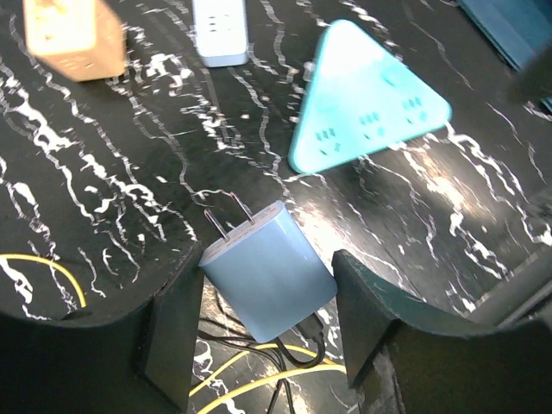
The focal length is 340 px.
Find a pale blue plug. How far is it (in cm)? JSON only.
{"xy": [269, 279], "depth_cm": 13.0}
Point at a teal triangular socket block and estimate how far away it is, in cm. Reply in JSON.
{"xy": [366, 98], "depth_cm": 29.6}
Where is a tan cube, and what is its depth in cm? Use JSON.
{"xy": [65, 35], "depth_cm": 27.1}
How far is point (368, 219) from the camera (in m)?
0.33
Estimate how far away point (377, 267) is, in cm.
33.0
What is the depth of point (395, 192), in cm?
33.3
